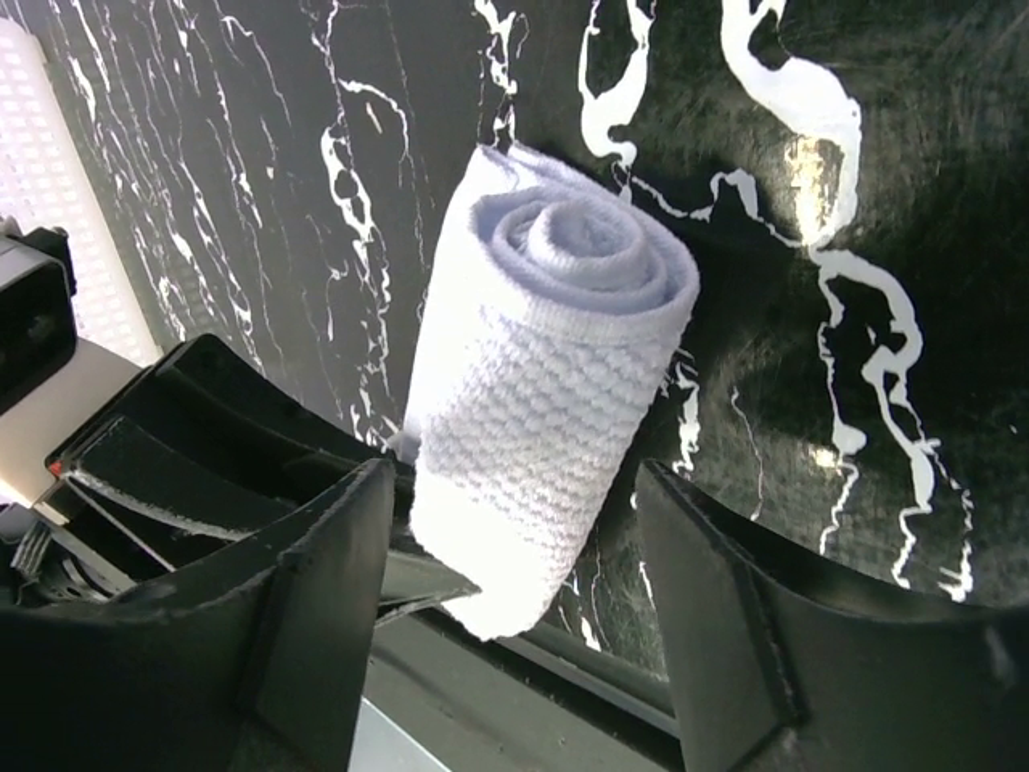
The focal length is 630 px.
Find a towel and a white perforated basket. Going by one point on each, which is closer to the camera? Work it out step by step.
Towel: pixel (563, 296), depth ≈ 12.9 cm
White perforated basket: pixel (44, 185), depth ≈ 46.3 cm
Comparison: 12.9 < 46.3
Closer to the camera: towel
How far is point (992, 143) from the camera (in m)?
0.102
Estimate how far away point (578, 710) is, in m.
0.264
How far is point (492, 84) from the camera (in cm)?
17.2
